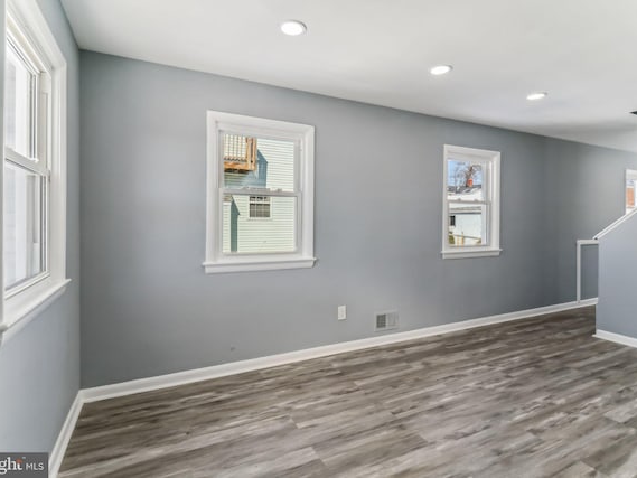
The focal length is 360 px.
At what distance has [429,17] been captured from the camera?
2095mm

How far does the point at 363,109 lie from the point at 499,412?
9.26ft

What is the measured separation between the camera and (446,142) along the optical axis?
4.10 meters

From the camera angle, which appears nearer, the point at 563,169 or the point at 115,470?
the point at 115,470

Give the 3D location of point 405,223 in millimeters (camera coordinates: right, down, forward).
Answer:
(937, -168, 3866)

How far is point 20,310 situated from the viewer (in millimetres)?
1399

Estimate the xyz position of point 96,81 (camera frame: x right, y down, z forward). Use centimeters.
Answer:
(-153, -110, 257)

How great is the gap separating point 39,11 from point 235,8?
923 millimetres

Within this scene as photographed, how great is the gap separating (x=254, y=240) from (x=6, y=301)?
6.24 feet

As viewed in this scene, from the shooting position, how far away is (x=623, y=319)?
12.2 ft

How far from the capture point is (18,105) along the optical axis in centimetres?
171

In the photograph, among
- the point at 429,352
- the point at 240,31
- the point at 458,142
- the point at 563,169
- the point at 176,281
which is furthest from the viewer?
the point at 563,169

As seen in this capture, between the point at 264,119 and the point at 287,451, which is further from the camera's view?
the point at 264,119

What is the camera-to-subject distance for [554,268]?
16.4 ft

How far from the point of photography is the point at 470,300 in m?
4.31

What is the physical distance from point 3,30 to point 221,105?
1.79 meters

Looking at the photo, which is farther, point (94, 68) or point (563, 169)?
point (563, 169)

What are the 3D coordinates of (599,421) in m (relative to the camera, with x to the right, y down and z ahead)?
(1.75, 1.14, 2.22)

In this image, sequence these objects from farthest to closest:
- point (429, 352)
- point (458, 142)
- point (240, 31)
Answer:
point (458, 142) → point (429, 352) → point (240, 31)

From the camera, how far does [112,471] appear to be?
6.11ft

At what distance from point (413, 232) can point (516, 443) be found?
2.26 m

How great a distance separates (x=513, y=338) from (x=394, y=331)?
1.31 meters

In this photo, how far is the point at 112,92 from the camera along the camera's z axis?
2.62 metres
